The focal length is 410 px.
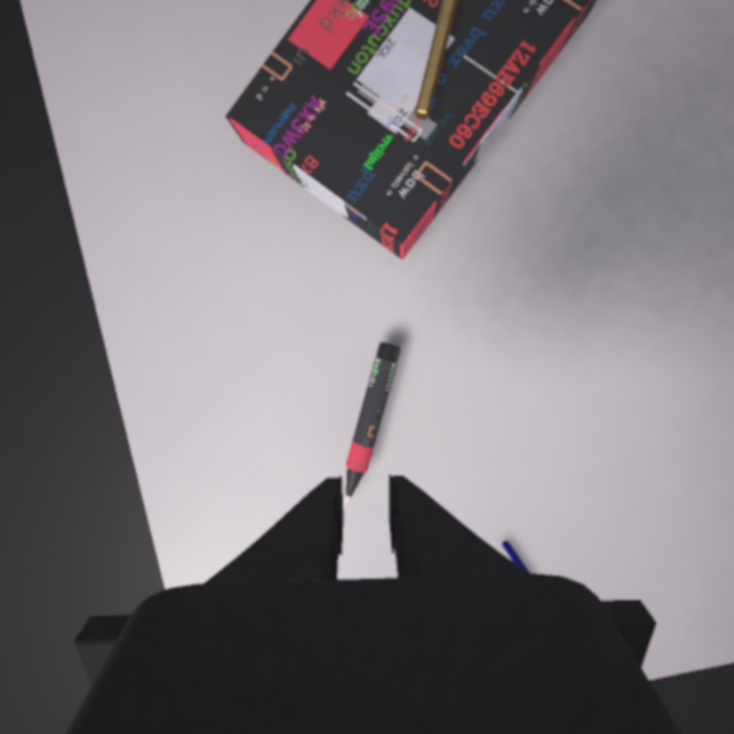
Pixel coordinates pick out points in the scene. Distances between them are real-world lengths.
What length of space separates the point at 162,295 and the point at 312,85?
154 millimetres

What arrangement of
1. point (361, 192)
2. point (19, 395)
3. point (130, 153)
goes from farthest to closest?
point (19, 395) > point (130, 153) > point (361, 192)

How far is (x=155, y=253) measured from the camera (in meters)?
0.264

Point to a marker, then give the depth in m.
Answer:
[371, 415], 0.238 m

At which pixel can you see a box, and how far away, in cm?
(375,70), 22.4 cm

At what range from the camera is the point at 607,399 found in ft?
0.789

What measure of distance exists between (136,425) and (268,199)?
0.545ft

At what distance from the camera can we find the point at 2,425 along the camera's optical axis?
116.2 cm

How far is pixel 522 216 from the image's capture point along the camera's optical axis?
24.5cm

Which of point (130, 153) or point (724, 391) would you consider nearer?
point (724, 391)

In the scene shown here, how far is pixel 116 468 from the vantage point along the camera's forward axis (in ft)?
3.717

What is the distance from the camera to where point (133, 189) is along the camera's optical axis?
0.266 metres

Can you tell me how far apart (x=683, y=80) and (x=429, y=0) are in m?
0.155

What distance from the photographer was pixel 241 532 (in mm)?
258

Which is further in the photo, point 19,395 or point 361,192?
point 19,395

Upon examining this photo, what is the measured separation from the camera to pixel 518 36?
21.7 centimetres

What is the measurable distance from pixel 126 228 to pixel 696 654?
0.427 meters

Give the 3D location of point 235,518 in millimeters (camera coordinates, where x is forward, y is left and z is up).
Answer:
(258, 82, -95)

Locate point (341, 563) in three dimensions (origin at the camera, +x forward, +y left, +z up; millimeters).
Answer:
(253, 16, -120)
